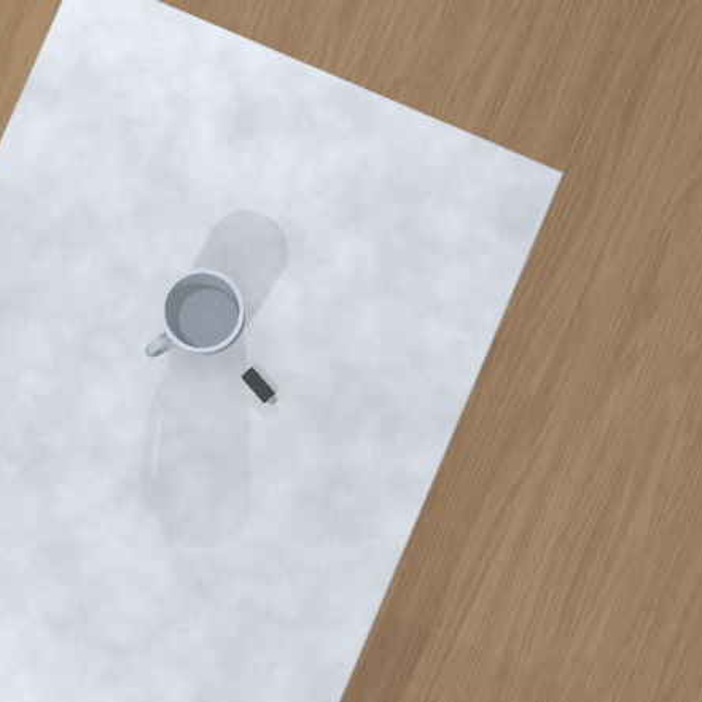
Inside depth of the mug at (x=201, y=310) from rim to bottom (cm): 7.8 cm
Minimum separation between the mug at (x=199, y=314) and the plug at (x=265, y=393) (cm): 2.9 cm
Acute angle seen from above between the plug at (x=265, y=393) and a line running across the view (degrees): 48°
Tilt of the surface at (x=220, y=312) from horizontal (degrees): 0°
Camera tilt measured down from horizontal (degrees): 85°
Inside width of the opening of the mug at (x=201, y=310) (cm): 6.8 cm
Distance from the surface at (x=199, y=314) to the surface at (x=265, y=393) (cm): 10.1 cm
